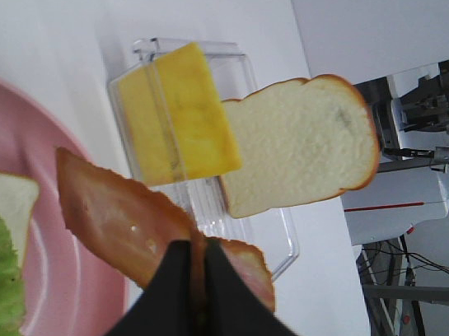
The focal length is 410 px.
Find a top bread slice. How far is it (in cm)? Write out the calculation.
Location: (305, 133)
Opposite edges: (282, 81), (308, 203)
Size in pixels = √((308 - 282)² + (203 - 81)²) = 125 px
Actual size ≈ 10.2 cm
Depth = focal length × actual size / size in pixels = 410 × 10.2 / 125 = 33.5 cm
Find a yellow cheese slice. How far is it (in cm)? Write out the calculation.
Location: (182, 139)
Opposite edges: (155, 60), (194, 178)
Size in pixels = √((194 - 155)² + (178 - 60)²) = 124 px
Actual size ≈ 7.9 cm
Depth = focal length × actual size / size in pixels = 410 × 7.9 / 124 = 26.1 cm
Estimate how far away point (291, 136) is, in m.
0.331
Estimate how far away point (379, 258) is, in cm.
276.4
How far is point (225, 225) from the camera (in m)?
0.370
